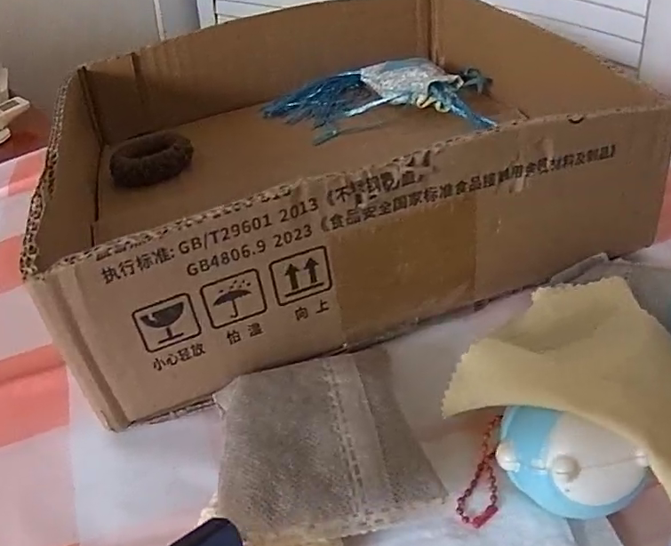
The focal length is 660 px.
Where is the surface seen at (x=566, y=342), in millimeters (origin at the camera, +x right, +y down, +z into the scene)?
(72, 21, 197)

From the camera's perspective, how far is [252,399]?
0.720 feet

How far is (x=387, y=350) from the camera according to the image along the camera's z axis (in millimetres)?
255

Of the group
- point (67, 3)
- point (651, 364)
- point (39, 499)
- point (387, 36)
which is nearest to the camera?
point (651, 364)

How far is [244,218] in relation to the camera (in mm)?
206

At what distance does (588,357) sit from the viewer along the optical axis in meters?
0.178

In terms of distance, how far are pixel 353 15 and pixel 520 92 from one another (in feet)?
0.440

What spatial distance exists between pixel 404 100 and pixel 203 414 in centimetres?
22.8

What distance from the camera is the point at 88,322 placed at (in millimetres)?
205

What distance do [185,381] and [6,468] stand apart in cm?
8.6

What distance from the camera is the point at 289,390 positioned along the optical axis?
0.721 feet

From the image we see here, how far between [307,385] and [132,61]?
0.893 feet

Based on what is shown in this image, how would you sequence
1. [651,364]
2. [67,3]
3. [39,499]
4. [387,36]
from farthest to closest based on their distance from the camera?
[67,3]
[387,36]
[39,499]
[651,364]

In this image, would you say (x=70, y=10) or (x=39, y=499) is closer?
(x=39, y=499)

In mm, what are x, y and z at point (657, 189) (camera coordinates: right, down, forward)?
(136, -39, 260)

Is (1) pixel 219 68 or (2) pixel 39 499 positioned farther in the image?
(1) pixel 219 68

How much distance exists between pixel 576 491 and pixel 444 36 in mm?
356

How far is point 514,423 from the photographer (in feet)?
0.577

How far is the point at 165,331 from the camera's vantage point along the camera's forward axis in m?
0.219

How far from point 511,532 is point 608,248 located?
0.143 meters

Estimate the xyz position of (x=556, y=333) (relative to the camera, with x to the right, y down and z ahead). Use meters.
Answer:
(0.075, 0.020, 0.215)

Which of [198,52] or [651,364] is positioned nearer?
[651,364]

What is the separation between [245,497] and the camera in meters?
0.182
